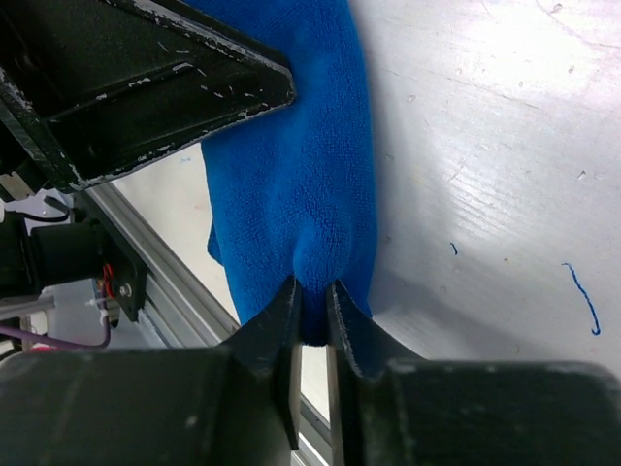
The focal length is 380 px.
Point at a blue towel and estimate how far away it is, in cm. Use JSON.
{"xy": [292, 179], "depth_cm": 14.6}
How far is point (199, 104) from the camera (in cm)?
13.1
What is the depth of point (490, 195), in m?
0.135
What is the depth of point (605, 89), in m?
0.108
